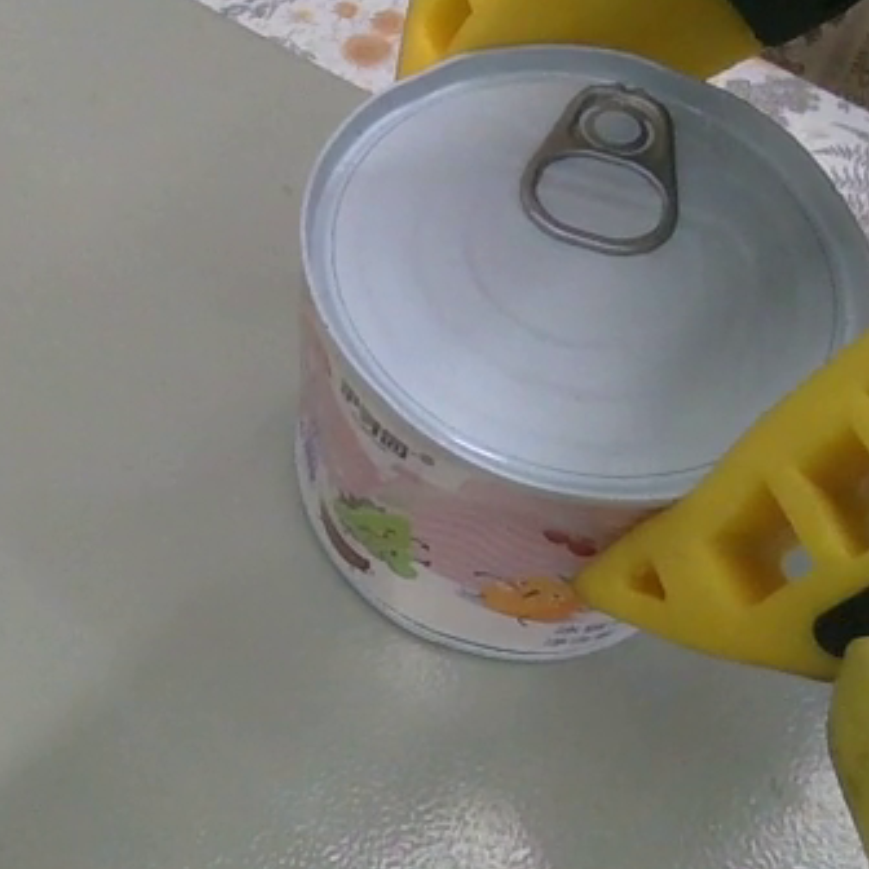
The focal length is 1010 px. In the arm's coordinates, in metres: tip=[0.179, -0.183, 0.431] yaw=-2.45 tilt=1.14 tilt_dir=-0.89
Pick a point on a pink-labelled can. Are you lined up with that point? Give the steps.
Pink-labelled can: at (585, 290)
Spot straight below the gripper: (326, 857)
Offset right in the image ≈ 0.034 m
Offset up in the image ≈ 0.052 m
Image right, in the arm's axes = (cos(yaw), sin(yaw)) = (cos(-2.45), sin(-2.45)) = (-0.770, -0.638)
Image up, in the arm's axes = (-sin(yaw), cos(yaw)) = (0.638, -0.770)
Move = offset right × image right + offset up × image up = 0.034 × (-0.770, -0.638) + 0.052 × (0.638, -0.770) = (0.007, -0.062) m
Target = tip + move = (0.179, -0.183) + (0.007, -0.062) = (0.186, -0.245) m
Distance to move = √(0.007² + (-0.062)²) = 0.062 m
Lined up (within 0.02 m)? 0.062 ≥ 0.02, so no
